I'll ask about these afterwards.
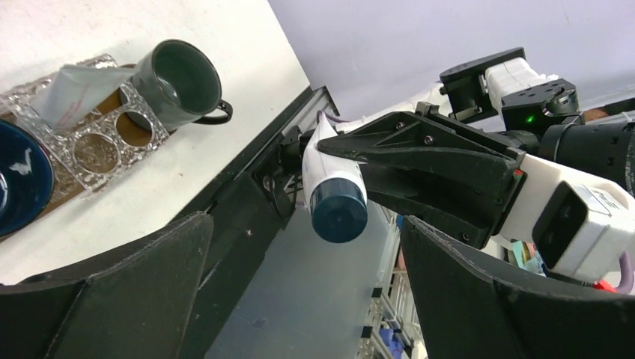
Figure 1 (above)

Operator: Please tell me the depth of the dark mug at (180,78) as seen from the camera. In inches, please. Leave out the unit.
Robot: 16.6
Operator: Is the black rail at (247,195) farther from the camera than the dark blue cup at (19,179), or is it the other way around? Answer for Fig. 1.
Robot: black rail
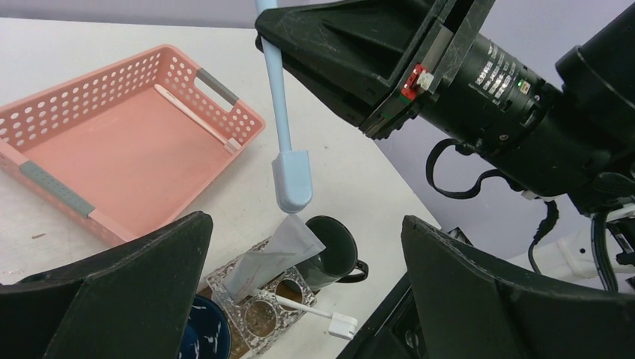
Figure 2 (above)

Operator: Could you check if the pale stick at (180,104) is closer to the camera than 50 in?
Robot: yes
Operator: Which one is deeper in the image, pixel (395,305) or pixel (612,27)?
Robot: pixel (395,305)
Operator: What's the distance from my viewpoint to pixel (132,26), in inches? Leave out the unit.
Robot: 24.3
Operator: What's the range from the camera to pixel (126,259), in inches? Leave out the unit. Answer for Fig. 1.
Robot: 3.5
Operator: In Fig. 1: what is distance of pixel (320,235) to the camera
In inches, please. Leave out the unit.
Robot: 6.2
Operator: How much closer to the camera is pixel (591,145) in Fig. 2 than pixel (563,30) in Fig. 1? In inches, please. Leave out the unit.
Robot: 17.9
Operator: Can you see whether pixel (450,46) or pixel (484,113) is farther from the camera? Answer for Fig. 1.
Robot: pixel (450,46)
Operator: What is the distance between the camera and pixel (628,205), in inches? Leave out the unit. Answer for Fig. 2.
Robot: 7.8
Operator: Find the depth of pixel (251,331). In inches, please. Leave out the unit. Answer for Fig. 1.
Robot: 20.4
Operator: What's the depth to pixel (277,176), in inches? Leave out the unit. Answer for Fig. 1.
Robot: 25.1
